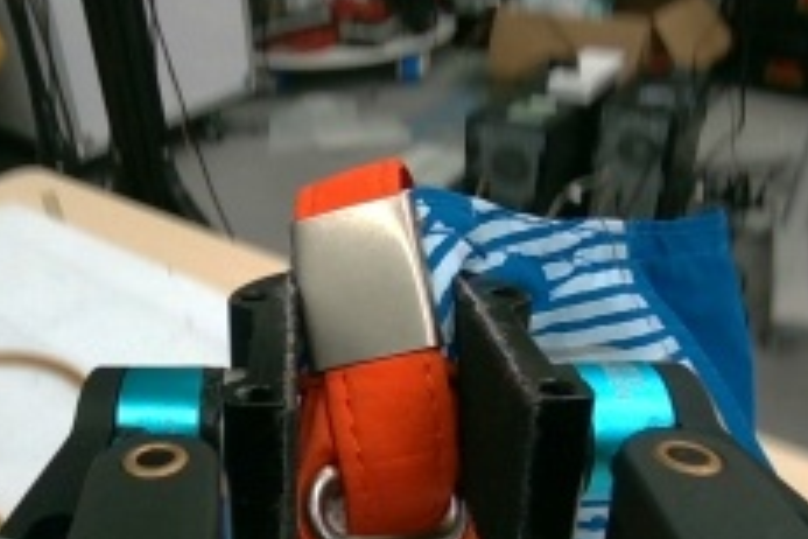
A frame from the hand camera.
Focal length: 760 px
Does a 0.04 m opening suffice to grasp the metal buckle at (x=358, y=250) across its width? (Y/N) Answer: Y
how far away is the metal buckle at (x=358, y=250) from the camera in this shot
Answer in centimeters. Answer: 10.6
